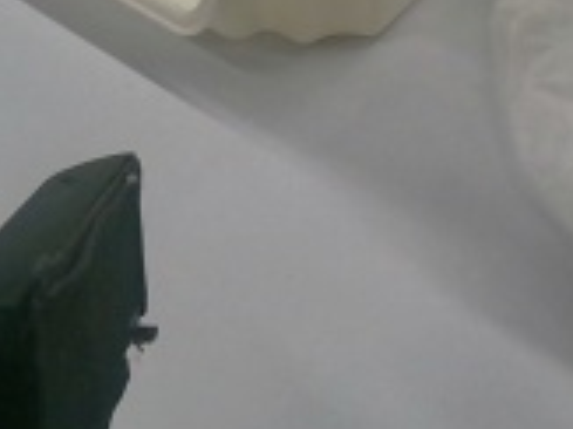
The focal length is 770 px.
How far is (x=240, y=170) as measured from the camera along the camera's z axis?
213 mm

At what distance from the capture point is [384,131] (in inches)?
8.50

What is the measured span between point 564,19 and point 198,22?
0.349 feet

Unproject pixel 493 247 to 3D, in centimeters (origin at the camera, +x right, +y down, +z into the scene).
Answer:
(5.3, 0.8, 19.4)

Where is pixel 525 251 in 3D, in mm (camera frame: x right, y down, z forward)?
(61, 9, 193)

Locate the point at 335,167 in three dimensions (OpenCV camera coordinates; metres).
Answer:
(0.014, -0.013, 0.211)

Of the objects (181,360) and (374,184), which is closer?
(181,360)

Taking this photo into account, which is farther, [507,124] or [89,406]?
[507,124]

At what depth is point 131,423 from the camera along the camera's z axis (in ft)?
0.589

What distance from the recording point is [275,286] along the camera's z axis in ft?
0.637

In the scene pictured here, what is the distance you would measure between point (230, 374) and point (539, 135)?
0.104 meters

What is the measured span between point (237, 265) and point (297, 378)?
0.110 feet

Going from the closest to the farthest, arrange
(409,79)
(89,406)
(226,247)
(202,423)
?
(89,406), (202,423), (226,247), (409,79)

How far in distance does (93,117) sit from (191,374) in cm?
8.7

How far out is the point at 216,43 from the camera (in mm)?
239

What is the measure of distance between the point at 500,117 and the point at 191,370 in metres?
0.110

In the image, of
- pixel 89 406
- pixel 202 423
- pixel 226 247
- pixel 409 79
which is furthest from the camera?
pixel 409 79

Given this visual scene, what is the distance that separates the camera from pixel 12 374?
69 millimetres

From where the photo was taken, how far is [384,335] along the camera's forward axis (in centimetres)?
18.5

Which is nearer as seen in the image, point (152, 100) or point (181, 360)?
point (181, 360)

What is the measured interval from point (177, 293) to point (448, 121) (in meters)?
0.089

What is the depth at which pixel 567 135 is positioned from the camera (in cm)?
20.2

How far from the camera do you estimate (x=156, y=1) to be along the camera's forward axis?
21.8 centimetres
